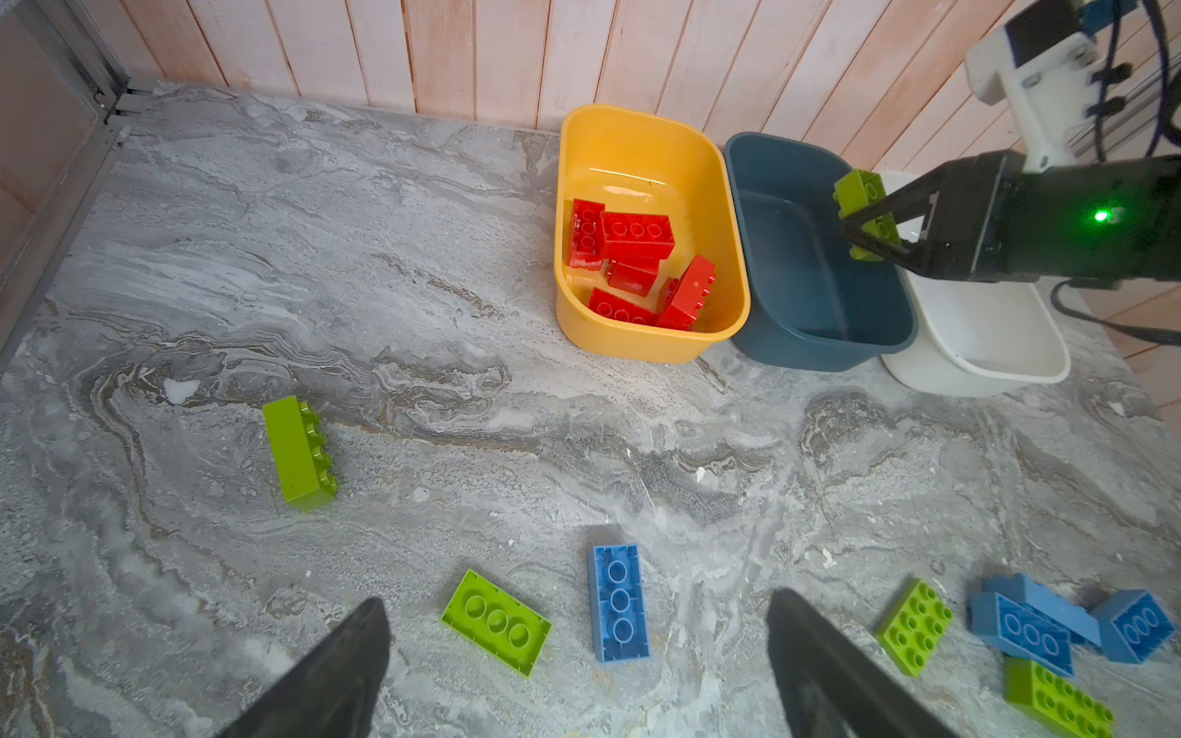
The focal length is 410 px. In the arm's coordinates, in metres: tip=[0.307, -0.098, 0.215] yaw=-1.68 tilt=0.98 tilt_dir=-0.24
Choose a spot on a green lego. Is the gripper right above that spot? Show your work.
Green lego: at (495, 618)
Where the gripper would land: (520, 613)
Offset right in the picture: about -0.015 m
Offset up in the picture: about -0.003 m
Picture right, in the arm's axes = (cos(yaw), sin(yaw)) = (cos(-1.68), sin(-1.68)) = (-0.109, -0.994)
Picture up, in the arm's axes = (-sin(yaw), cos(yaw)) = (0.994, -0.109)
Move = offset right * picture right + offset up * picture up = -0.015 * (-0.109, -0.994) + (-0.003) * (0.994, -0.109) = (-0.001, 0.015) m
Target = tip + move = (0.307, -0.098) + (-0.001, 0.015) = (0.306, -0.083) m
Length of the move = sqrt((-0.001)^2 + 0.015^2) = 0.015 m
Lined up (within 0.02 m)? 0.015 < 0.02, so yes
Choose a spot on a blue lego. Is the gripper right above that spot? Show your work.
Blue lego: at (616, 601)
Where the gripper would land: (520, 613)
Offset right in the picture: about 0.062 m
Offset up in the picture: about 0.007 m
Picture right, in the arm's axes = (cos(yaw), sin(yaw)) = (cos(-1.68), sin(-1.68)) = (-0.109, -0.994)
Picture up, in the arm's axes = (-sin(yaw), cos(yaw)) = (0.994, -0.109)
Move = offset right * picture right + offset up * picture up = 0.062 * (-0.109, -0.994) + 0.007 * (0.994, -0.109) = (0.000, -0.062) m
Target = tip + move = (0.307, -0.098) + (0.000, -0.062) = (0.307, -0.160) m
Length of the move = sqrt(0.000^2 + (-0.062)^2) = 0.062 m
Lined up (within 0.02 m)? 0.062 >= 0.02, so no
